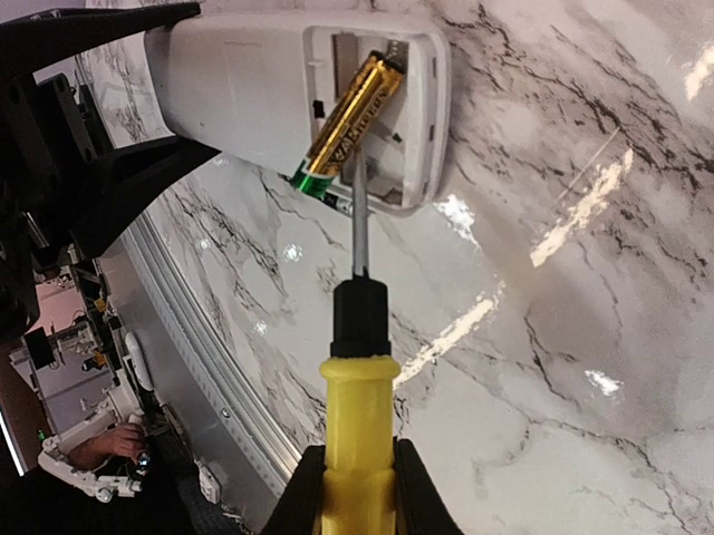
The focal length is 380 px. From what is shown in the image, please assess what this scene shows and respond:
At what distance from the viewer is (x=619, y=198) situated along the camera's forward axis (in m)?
0.072

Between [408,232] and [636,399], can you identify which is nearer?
[636,399]

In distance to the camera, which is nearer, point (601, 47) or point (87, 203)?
point (601, 47)

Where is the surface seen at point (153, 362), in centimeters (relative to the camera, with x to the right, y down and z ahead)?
(-32.0, 16.1, 56.3)

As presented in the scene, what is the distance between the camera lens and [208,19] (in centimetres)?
10.4

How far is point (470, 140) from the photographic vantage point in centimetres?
9.5

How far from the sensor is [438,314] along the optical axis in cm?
12.2

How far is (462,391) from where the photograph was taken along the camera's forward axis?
0.124m

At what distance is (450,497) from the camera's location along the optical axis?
14.6cm

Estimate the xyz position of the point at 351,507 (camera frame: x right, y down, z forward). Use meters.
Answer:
(0.001, 0.052, 0.072)

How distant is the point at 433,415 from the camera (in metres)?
0.138

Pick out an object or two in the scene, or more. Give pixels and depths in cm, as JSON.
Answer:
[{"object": "yellow-handled screwdriver", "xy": [357, 424], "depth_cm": 7.7}, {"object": "gold battery", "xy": [351, 112], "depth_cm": 9.0}]

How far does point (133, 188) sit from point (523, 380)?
159 mm

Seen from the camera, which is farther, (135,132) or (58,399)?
(58,399)

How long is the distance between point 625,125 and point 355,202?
0.069 metres

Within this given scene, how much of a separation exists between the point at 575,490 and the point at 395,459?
75mm

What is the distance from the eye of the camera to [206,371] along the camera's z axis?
32.1 centimetres

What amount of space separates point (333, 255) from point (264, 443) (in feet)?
0.702
